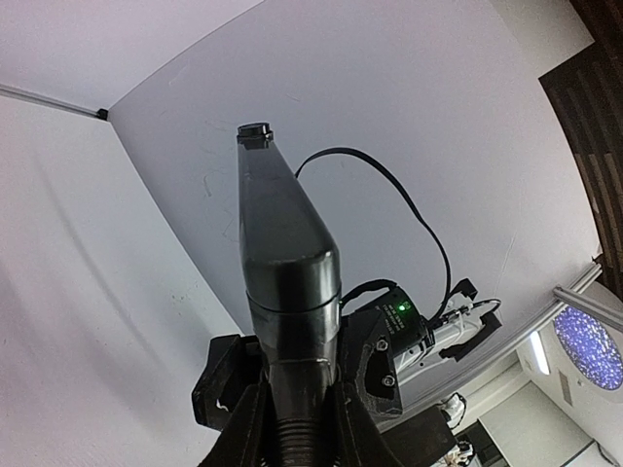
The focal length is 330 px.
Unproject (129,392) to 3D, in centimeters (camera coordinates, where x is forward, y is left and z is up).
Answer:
(31.1, 19.8, -18.9)

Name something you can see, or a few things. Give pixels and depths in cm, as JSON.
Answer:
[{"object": "faucet", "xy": [287, 244], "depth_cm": 8.2}]

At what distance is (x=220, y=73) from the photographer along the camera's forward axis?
0.661 metres

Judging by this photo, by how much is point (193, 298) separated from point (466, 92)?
735 mm

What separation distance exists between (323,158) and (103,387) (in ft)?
1.876

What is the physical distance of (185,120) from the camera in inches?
26.61

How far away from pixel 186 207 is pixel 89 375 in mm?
471

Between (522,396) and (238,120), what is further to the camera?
(522,396)

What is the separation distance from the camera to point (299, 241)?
0.273 feet

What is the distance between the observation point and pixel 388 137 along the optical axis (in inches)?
26.59

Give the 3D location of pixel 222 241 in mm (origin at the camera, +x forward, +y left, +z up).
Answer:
(707, 176, -31)

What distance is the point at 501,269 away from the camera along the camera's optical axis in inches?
27.99

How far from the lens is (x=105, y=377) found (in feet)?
0.959

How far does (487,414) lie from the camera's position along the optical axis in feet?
13.992

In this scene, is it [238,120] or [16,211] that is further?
[238,120]

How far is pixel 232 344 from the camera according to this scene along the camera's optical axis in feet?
0.608

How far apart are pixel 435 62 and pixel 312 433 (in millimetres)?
773

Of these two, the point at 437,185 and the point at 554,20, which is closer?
the point at 437,185
